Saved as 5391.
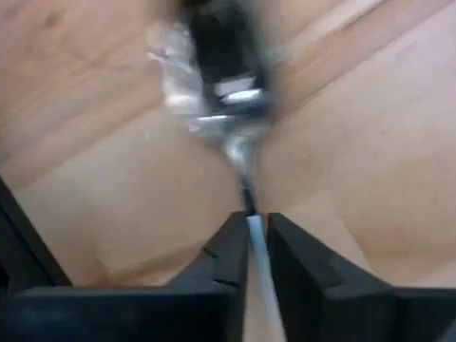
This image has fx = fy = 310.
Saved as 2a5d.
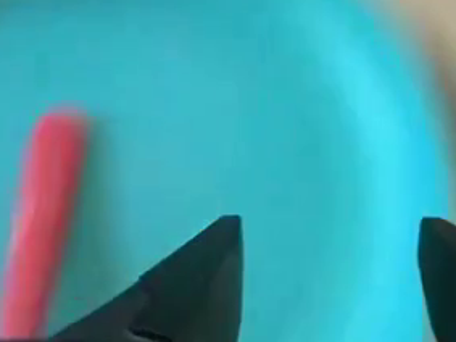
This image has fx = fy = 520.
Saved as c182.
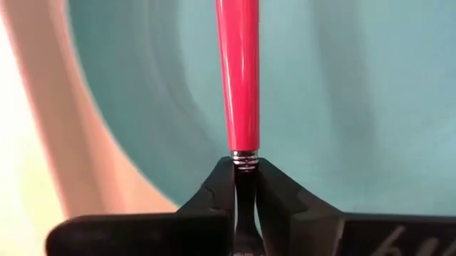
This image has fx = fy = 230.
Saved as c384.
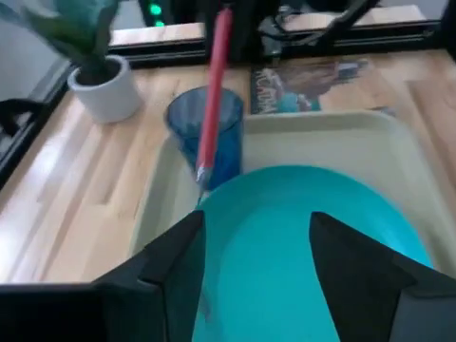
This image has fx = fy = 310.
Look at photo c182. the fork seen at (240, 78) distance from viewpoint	8.2 centimetres
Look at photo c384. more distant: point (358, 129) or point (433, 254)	Point (358, 129)
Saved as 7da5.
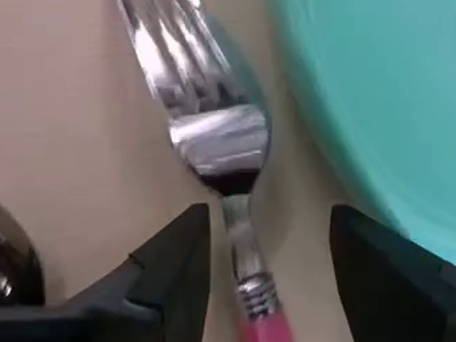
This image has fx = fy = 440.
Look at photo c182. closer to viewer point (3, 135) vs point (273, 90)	Point (273, 90)
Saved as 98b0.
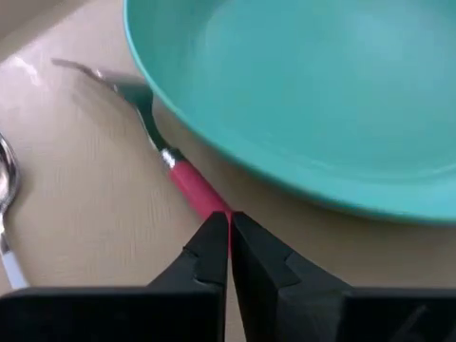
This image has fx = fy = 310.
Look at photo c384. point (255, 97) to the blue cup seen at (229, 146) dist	20.9 centimetres
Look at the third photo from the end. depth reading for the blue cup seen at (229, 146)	34.3 centimetres
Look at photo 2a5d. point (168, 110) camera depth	22.5 centimetres
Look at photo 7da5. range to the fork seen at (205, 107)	11.3 centimetres
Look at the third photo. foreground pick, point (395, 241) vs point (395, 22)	Point (395, 241)
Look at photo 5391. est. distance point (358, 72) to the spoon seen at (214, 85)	4.7 centimetres
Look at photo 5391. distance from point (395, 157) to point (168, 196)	8.0 centimetres
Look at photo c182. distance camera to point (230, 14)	7.6 centimetres
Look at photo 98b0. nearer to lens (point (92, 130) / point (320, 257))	Point (320, 257)
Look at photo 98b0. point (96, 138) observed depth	15.9 centimetres
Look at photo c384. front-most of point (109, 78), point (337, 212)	Point (337, 212)
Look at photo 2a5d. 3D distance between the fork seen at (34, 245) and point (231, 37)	11.7 centimetres
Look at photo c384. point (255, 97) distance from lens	52.2 centimetres
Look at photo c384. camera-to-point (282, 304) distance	30.8 centimetres
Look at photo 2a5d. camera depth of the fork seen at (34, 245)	19.9 centimetres
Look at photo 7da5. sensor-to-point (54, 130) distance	11.4 centimetres
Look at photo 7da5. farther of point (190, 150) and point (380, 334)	Point (190, 150)
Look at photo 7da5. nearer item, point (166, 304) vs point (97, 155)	Point (166, 304)
